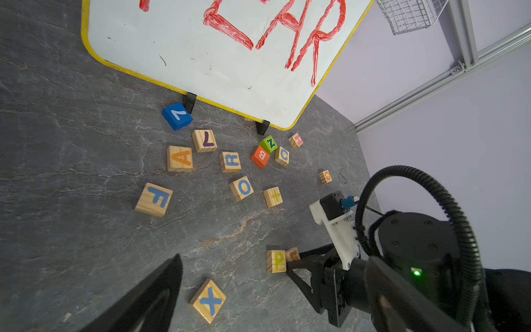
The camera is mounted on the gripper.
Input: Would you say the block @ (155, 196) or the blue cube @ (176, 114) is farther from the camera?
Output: The blue cube.
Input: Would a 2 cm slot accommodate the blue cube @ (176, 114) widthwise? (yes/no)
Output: No.
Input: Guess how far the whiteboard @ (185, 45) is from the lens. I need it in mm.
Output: Roughly 257 mm.
